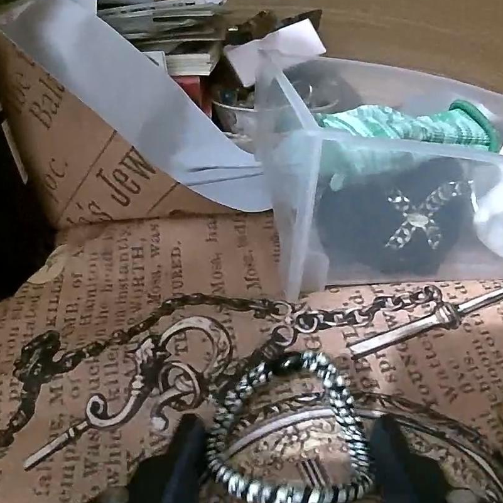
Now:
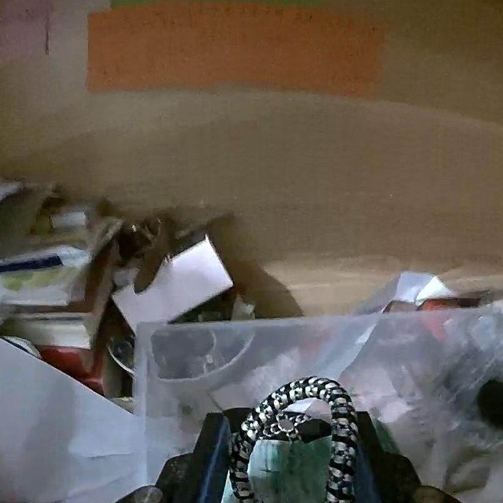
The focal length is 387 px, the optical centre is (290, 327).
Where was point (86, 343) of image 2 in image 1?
[206, 73]
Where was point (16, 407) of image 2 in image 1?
[140, 101]
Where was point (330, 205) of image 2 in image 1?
[395, 27]
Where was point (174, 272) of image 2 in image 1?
[279, 38]
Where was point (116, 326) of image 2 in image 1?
[222, 81]
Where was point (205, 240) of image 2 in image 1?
[307, 20]
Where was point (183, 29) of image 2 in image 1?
out of view
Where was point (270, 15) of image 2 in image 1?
out of view
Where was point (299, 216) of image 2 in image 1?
[370, 32]
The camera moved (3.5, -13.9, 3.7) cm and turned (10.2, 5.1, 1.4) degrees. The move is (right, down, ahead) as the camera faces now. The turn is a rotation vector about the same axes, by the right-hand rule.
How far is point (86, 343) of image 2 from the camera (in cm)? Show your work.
Match in image 1: (206, 73)
Lens distortion: too large to triangulate
Depth by eye ≈ 19.8 cm
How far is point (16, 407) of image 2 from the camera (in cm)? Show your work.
Match in image 1: (140, 101)
Lens distortion: too large to triangulate
Depth by eye ≈ 16.3 cm
